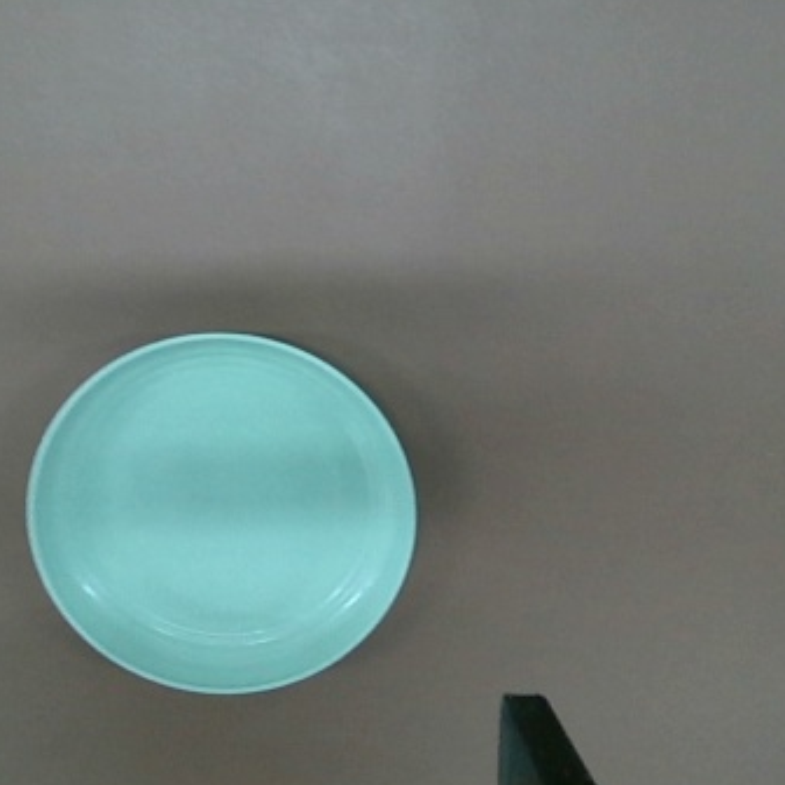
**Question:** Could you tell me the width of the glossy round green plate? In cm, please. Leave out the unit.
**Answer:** 19.7

